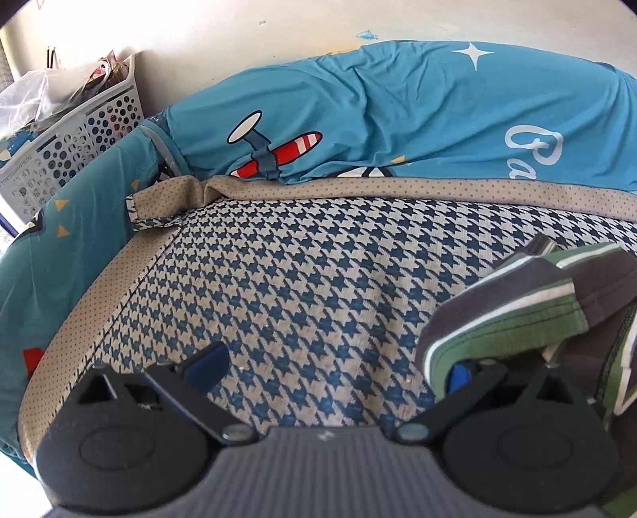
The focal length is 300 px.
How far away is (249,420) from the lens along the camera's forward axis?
0.207m

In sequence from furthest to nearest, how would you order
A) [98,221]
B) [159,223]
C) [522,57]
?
1. [159,223]
2. [98,221]
3. [522,57]

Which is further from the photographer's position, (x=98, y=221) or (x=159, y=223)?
(x=159, y=223)

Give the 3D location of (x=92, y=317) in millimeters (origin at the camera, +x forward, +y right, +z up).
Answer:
(313, -322, -59)

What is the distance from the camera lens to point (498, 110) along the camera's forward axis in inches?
10.25

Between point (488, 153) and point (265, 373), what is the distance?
33.7cm

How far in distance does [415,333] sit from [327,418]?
0.095 m

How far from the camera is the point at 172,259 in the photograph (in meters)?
0.367

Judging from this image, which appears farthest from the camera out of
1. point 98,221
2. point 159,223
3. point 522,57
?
point 159,223

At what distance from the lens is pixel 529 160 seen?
274mm

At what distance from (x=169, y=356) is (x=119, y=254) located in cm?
23.6

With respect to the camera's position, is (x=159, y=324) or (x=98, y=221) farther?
(x=98, y=221)

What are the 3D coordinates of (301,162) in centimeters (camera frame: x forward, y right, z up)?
(39.1, -3.3, 15.5)

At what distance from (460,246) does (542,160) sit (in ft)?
0.554

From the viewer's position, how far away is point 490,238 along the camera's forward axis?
0.861ft

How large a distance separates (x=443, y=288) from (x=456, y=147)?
18.4cm

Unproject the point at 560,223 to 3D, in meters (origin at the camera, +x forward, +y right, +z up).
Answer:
(0.246, 0.257, 0.056)

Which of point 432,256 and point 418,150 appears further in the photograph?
point 418,150

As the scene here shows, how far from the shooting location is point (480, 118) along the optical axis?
10.84 inches

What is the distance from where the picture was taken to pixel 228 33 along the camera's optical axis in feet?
1.192

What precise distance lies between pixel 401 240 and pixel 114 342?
351 millimetres

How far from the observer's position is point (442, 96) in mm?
279

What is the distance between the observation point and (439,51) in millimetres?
255
